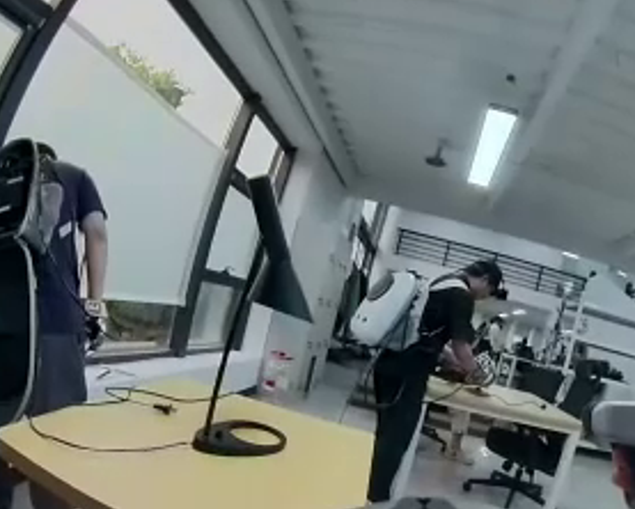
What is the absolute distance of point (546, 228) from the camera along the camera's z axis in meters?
3.910

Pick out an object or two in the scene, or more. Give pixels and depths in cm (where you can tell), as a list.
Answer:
- table [179, 484]: 46.6 cm
- lamp [232, 347]

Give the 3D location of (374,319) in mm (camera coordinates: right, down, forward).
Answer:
(262, 303, 1594)

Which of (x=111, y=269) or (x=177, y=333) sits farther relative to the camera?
(x=177, y=333)

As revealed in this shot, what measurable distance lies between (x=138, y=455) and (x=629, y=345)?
5.039 metres

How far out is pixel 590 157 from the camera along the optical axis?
2430 millimetres

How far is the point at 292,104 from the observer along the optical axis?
304.9cm

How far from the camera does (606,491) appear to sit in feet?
6.163

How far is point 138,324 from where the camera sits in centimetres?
242.5

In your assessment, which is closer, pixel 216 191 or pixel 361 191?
pixel 216 191

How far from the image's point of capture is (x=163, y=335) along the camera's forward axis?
2688 millimetres

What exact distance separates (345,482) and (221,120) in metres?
2.775

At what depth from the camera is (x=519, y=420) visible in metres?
1.457

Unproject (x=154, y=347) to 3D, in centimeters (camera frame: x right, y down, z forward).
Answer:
(-124.9, 64.8, 256.8)

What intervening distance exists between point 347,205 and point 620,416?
4.943 m

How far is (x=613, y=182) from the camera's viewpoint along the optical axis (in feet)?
8.358

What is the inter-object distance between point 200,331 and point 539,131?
3243 millimetres

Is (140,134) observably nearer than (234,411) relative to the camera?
No
